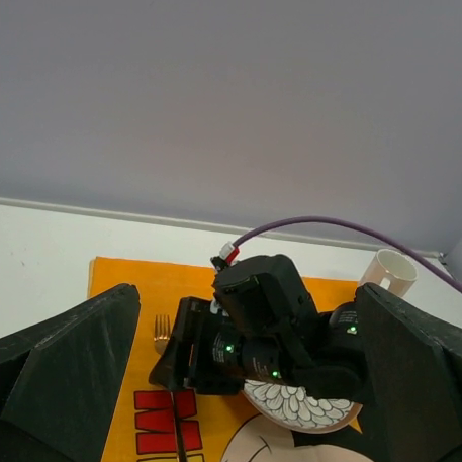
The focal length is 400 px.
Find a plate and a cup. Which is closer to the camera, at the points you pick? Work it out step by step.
Plate: at (287, 406), depth ≈ 52.5 cm
Cup: at (391, 270), depth ≈ 71.8 cm
Compare the depths: 52.5 < 71.8
Answer: plate
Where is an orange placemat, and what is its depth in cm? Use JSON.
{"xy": [140, 455], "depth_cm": 42.3}
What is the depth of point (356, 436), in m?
0.530
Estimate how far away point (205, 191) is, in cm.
76.3
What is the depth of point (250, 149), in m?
0.726
